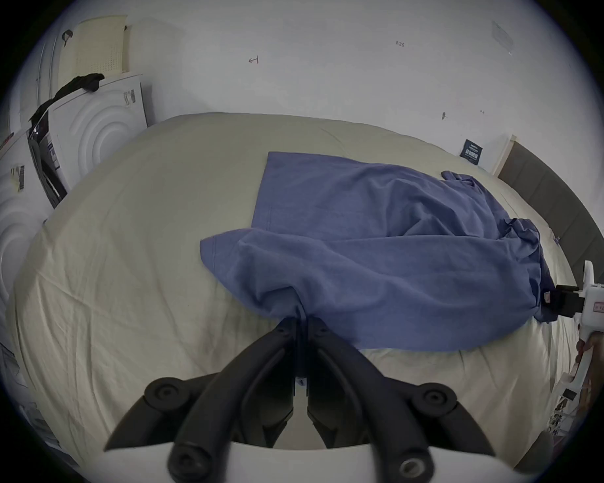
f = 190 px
[request] distance camera point (x=187, y=140)
In centimetres, please.
[reply] About 38.9 cm.
[request] I'd like to know which is nearer the camera: point (x=385, y=298) or point (x=443, y=169).
[reply] Point (x=385, y=298).
[request] Which is further off, point (x=164, y=109) or point (x=381, y=344)?
[reply] Point (x=164, y=109).
